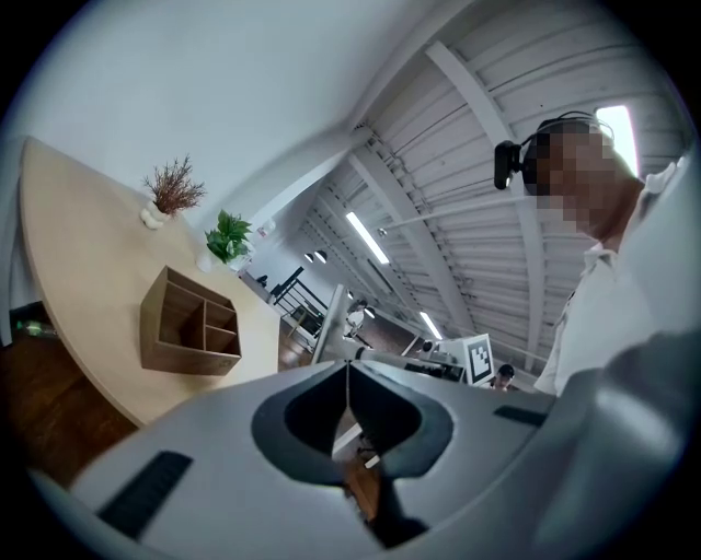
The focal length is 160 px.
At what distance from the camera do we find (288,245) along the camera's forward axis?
4221mm

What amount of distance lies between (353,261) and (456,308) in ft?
9.569

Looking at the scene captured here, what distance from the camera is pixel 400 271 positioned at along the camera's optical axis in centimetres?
432.3

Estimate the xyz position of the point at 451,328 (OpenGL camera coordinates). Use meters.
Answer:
(2.661, -1.292, -3.854)

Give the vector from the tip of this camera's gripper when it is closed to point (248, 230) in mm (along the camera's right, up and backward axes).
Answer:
(-490, 287, -581)

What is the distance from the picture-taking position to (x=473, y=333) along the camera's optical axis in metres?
3.261

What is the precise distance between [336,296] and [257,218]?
1765mm

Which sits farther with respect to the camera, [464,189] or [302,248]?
[302,248]

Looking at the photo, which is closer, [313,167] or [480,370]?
[480,370]

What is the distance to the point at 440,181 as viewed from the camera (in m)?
1.702

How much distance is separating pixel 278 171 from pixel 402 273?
12.244 feet

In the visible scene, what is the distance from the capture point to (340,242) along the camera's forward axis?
4.637 m

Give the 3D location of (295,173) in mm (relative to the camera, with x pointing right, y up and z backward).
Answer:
(-563, 1089, -1471)

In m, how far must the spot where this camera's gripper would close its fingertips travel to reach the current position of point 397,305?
4.982

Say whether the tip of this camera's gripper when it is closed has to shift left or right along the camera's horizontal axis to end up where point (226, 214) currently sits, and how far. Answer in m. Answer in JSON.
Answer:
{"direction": "left", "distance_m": 0.542}

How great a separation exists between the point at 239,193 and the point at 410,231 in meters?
2.202

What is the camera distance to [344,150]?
5.414ft

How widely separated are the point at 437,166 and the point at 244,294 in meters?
2.264

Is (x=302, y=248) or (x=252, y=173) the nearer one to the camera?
(x=252, y=173)

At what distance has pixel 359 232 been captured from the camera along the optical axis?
9.472 ft

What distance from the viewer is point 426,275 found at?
3561 millimetres

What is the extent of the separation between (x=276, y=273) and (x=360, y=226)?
2.658m

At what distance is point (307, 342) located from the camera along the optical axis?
331.1 centimetres

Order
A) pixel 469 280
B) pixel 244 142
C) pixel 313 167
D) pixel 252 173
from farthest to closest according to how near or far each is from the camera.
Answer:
pixel 469 280 > pixel 313 167 > pixel 252 173 > pixel 244 142

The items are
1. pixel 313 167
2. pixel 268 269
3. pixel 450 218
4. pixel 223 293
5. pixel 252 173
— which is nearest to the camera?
pixel 223 293

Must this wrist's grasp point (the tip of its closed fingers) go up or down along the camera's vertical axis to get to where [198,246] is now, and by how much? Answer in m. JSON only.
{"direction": "up", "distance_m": 0.229}

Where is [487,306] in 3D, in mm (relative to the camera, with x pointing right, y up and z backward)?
(2674, -530, -2653)
